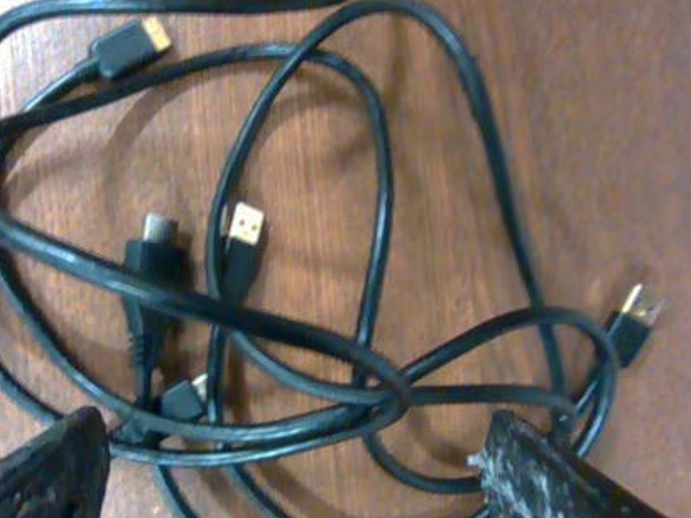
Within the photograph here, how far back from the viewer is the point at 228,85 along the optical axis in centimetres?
20.2

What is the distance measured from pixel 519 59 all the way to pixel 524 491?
195mm

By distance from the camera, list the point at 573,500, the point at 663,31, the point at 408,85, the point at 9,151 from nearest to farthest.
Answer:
the point at 573,500 < the point at 9,151 < the point at 408,85 < the point at 663,31

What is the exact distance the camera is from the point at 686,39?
9.88 inches

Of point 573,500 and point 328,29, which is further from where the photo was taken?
point 328,29

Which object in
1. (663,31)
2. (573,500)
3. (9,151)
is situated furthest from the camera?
(663,31)

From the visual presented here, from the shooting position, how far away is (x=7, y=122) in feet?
0.54

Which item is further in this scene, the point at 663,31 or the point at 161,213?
the point at 663,31

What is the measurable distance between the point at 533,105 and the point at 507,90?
1.3 centimetres

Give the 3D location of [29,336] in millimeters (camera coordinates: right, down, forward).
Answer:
(-110, 27, 182)

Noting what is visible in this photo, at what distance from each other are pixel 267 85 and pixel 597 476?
0.17 meters

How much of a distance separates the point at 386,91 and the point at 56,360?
0.16m

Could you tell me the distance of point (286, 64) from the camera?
20.0 cm

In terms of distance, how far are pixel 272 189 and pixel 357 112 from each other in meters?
0.04

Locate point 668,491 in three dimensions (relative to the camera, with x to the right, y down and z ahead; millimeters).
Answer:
(132, 96, 237)

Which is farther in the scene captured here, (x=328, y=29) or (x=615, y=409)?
(x=615, y=409)

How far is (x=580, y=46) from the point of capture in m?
0.24

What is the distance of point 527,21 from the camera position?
0.23 metres

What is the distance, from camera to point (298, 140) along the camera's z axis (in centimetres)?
20.8

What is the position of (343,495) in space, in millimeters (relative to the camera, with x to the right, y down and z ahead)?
(-1, 88, 205)

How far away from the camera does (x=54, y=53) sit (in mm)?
188

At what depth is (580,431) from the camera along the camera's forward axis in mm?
225

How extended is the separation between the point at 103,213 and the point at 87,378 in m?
0.06
